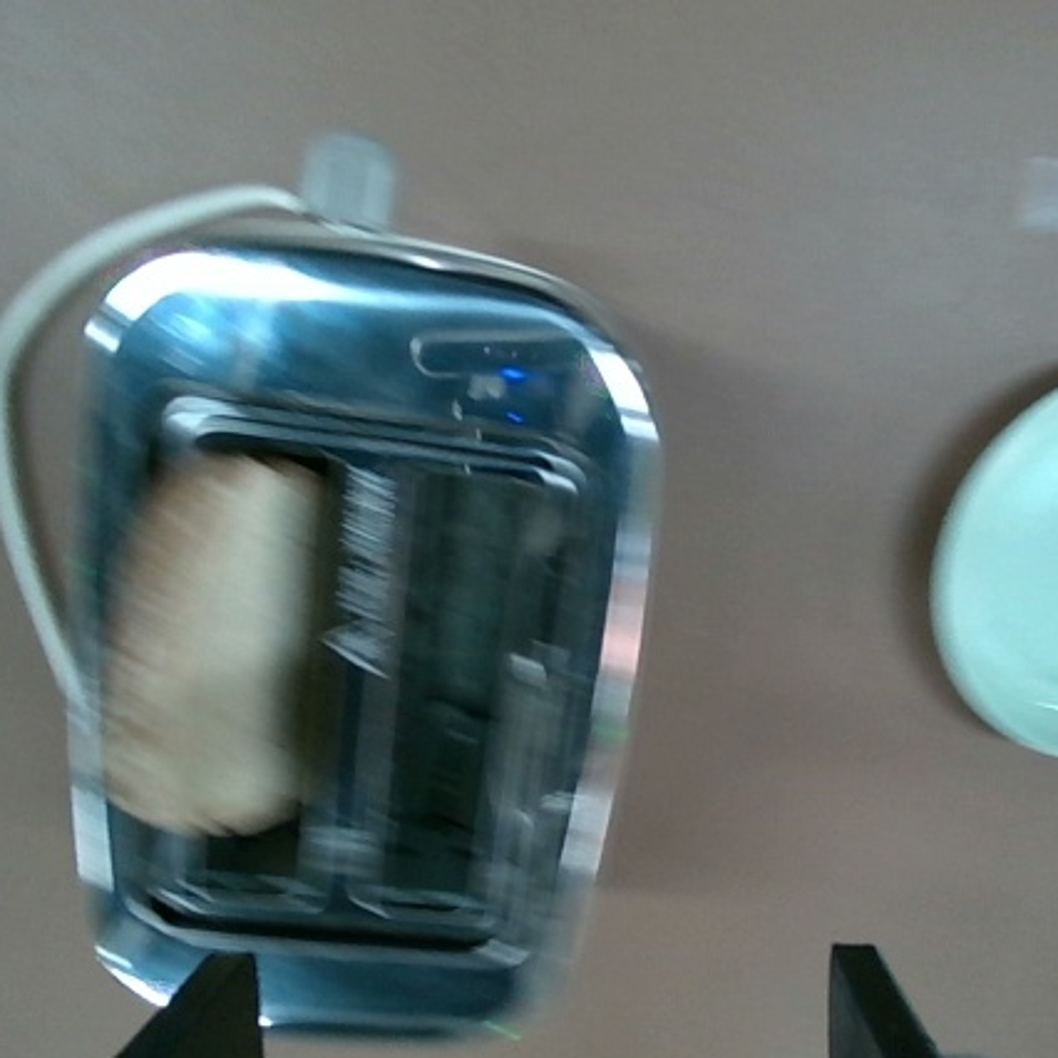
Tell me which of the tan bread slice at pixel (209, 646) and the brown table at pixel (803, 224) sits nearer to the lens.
The tan bread slice
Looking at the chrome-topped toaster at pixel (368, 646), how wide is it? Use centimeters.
16 centimeters
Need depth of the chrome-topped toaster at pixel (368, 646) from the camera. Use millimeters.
275 millimeters
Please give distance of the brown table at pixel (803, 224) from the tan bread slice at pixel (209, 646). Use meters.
0.31 meters
